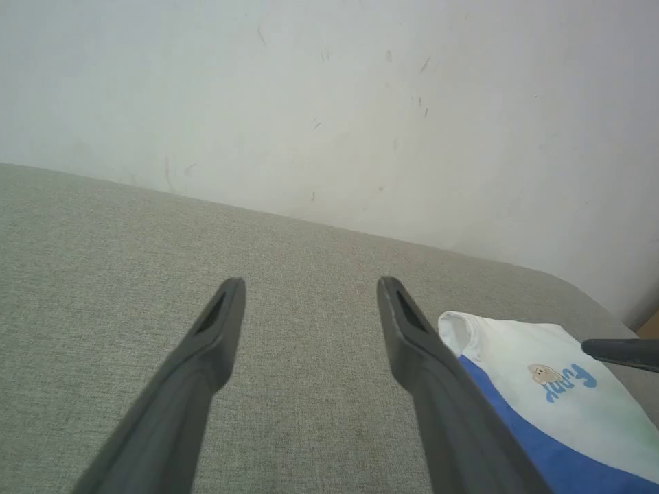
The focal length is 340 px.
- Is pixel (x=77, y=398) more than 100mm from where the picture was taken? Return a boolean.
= true
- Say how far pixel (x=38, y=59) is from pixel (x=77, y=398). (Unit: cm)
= 59.3
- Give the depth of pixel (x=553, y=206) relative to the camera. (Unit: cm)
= 76.9
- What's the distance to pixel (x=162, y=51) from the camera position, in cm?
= 53.8
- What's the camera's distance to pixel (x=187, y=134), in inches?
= 23.8
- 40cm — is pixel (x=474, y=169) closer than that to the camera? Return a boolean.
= false
